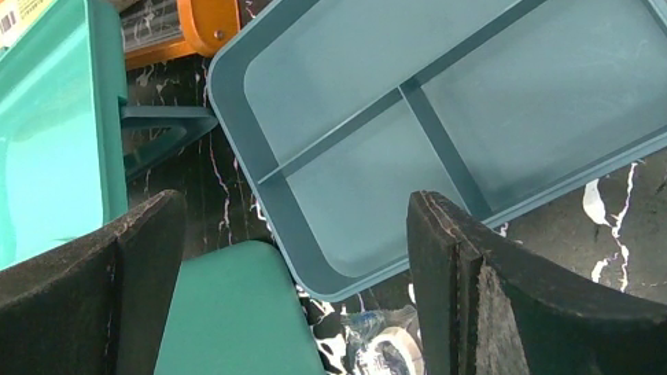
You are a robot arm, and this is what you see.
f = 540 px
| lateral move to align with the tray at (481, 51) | 85 millimeters right |
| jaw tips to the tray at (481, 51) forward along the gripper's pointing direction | 113 millimeters |
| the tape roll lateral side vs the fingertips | Right |
